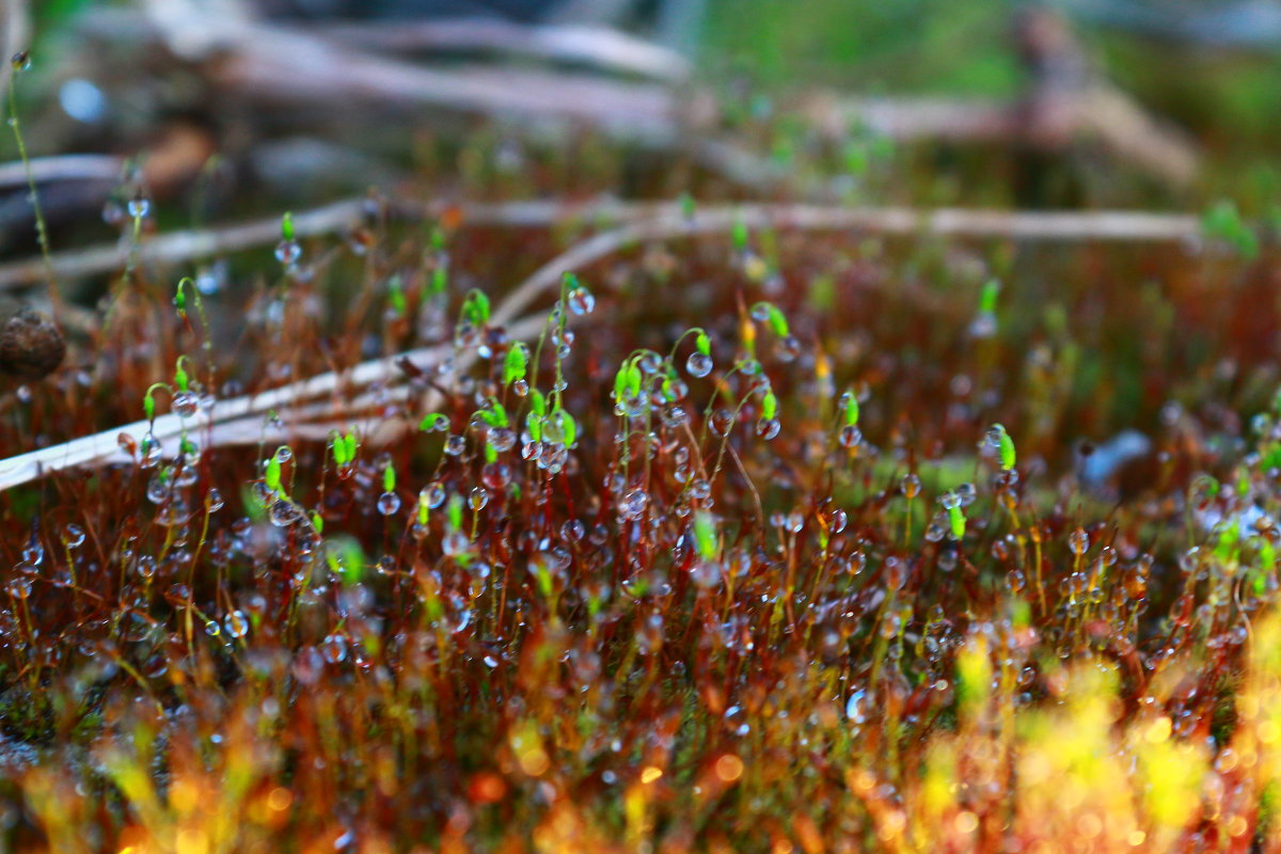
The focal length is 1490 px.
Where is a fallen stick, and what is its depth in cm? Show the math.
Location: (518, 41)
Edges: (307, 31), (686, 62)
Apparent size = √((686 - 307)² + (62 - 31)²) = 380 px
Actual size ≈ 6.0 cm
Distance = focal length · actual size / apparent size = 1490 · 6.0 / 380 = 23.5 cm
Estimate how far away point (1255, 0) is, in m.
0.305
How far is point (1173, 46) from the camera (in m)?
0.302
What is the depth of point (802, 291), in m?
0.199
